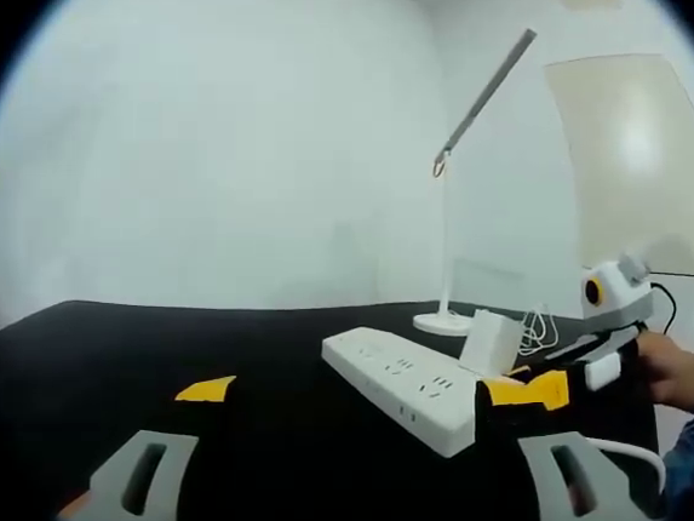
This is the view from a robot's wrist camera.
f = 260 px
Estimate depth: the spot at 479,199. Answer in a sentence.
The camera sees the spot at 479,199 at a depth of 0.832 m.
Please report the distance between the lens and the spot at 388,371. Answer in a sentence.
The camera is separated from the spot at 388,371 by 0.206 m.
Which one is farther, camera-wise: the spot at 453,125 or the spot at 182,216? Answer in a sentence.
Between the spot at 453,125 and the spot at 182,216, the object deeper in the scene is the spot at 453,125.
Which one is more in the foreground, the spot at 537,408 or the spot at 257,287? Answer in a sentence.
In the depth comparison of the spot at 537,408 and the spot at 257,287, the closer one is the spot at 537,408.
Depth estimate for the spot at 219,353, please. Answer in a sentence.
The spot at 219,353 sits 0.269 m from the camera.
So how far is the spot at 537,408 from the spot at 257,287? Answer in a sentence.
Taking depth into account, the spot at 537,408 and the spot at 257,287 are 0.586 m apart.
